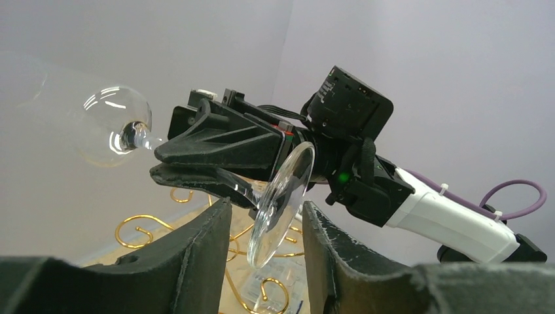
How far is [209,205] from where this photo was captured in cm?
95.6

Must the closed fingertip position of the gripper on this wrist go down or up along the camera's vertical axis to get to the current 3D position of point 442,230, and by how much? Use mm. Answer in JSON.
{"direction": "down", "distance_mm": 60}

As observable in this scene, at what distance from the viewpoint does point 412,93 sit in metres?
0.730

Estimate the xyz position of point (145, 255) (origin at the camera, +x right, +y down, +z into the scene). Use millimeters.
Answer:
(-37, 26, 76)

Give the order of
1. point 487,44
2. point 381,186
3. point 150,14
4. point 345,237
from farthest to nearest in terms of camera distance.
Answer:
point 487,44 > point 150,14 > point 381,186 > point 345,237

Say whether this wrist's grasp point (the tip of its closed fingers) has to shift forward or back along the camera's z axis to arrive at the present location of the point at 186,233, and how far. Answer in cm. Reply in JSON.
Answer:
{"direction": "back", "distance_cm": 5.2}

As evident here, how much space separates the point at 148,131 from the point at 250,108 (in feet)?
0.286

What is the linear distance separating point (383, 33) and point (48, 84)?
73.4 centimetres

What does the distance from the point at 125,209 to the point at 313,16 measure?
0.744 metres

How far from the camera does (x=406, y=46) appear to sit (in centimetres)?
70.9

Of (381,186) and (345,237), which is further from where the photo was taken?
(381,186)

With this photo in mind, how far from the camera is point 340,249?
0.083 metres

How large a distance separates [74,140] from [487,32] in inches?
34.68

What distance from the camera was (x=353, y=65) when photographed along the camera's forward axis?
799 millimetres

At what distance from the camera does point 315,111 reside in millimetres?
262

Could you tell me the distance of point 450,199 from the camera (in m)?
0.343

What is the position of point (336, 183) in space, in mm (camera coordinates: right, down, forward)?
(56, 25, 288)

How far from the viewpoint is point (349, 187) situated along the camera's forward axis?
278mm

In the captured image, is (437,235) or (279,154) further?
(437,235)

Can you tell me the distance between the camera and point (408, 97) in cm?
74.0

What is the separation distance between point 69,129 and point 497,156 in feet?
2.996

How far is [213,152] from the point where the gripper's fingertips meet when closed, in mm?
46

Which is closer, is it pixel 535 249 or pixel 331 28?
pixel 535 249

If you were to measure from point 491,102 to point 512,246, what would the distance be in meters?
0.433

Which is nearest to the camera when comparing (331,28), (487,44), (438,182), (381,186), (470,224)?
(381,186)

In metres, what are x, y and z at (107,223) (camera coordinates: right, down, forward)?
(-0.421, 0.154, 0.672)

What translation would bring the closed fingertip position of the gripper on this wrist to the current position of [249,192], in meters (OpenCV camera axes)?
(-0.014, -0.002, 0.041)
